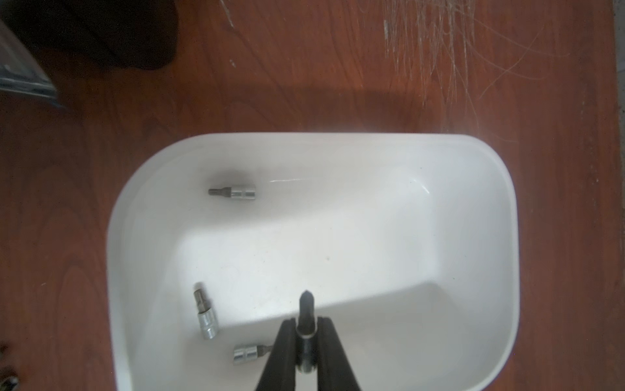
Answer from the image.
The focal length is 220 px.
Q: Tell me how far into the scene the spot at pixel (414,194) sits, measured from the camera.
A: 207 mm
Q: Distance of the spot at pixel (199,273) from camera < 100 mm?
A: no
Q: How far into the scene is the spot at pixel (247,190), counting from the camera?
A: 167 mm
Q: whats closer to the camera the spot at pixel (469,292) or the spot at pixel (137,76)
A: the spot at pixel (137,76)
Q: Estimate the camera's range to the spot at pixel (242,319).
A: 170 mm
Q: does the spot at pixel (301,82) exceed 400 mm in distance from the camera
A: no
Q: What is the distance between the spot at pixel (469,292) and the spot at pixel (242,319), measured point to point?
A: 198 mm
